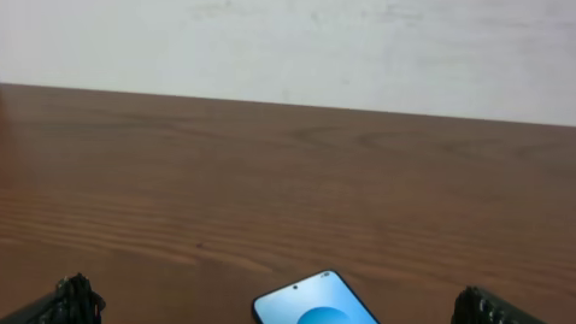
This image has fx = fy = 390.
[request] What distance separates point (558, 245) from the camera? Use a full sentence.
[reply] Seen from the camera, point (558, 245) lies at a depth of 0.366m.
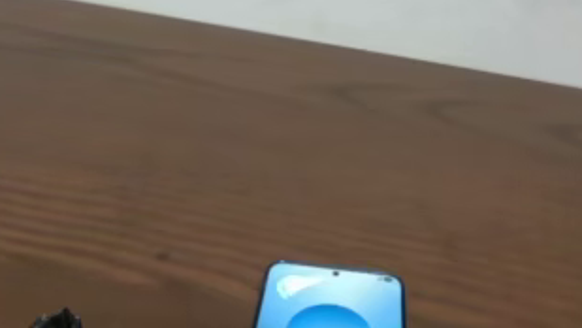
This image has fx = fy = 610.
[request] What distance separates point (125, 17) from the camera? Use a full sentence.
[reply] Seen from the camera, point (125, 17) lies at a depth of 0.604m.
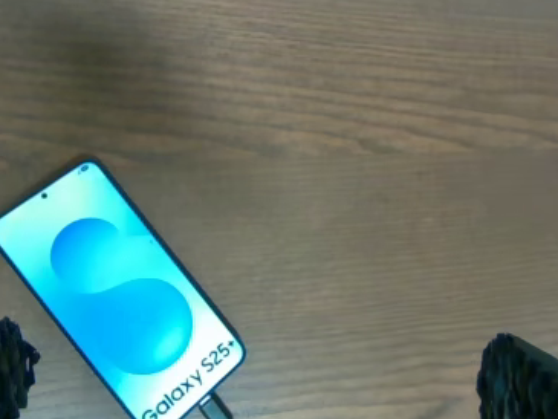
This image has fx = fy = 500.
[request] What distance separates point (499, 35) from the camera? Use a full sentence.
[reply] Seen from the camera, point (499, 35) lies at a depth of 0.449m.
